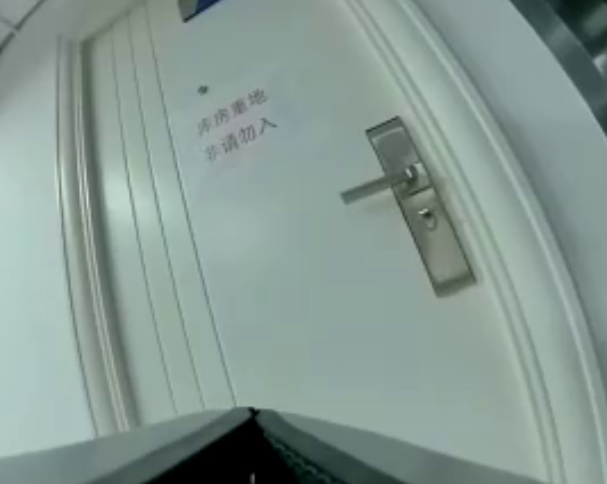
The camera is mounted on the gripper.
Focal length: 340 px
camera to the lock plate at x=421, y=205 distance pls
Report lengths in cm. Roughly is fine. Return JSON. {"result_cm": 61}
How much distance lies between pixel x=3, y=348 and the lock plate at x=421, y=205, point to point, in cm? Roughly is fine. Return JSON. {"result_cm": 139}
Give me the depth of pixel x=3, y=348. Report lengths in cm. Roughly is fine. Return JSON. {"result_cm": 93}
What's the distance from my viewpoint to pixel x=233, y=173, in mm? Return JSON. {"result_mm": 755}
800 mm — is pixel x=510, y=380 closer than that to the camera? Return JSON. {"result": true}
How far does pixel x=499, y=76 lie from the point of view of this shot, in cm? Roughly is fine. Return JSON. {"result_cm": 57}
